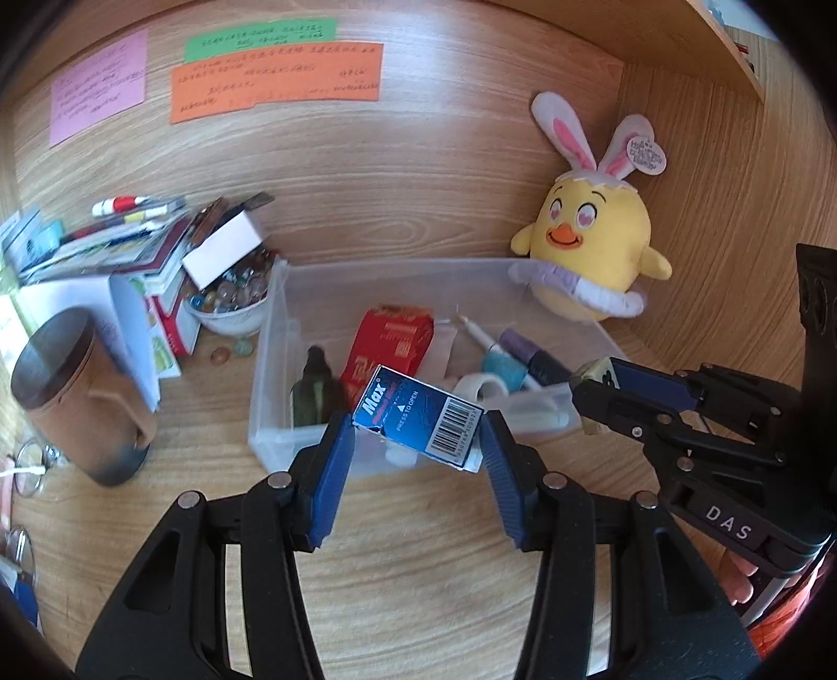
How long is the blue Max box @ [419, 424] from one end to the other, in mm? Maybe 47 mm.
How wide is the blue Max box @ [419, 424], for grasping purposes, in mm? 27 mm or so.
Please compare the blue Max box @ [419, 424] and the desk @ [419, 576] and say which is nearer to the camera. The blue Max box is closest.
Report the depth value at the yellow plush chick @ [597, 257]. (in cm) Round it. Estimated at 28 cm.
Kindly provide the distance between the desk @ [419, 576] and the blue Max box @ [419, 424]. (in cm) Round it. That's roughly 12 cm.
